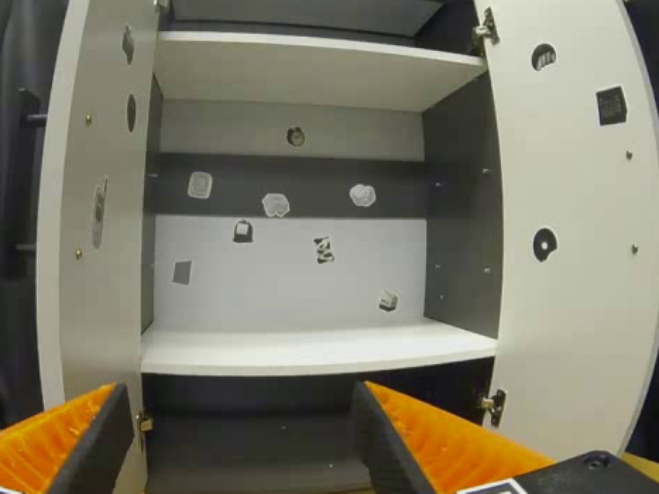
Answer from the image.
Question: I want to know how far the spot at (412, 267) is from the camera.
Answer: 838 mm.

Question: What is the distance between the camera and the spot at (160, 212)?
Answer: Looks like 722 mm.

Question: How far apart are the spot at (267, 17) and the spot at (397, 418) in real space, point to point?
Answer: That's roughly 768 mm.

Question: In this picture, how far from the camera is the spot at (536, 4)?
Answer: It's about 417 mm away.

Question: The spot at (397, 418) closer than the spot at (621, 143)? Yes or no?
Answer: yes

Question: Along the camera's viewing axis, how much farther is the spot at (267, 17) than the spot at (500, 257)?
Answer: The gap is 102 mm.

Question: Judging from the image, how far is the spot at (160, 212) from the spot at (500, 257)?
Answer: Best guess: 543 mm.

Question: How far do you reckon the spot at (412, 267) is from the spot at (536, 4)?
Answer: 556 mm or so.

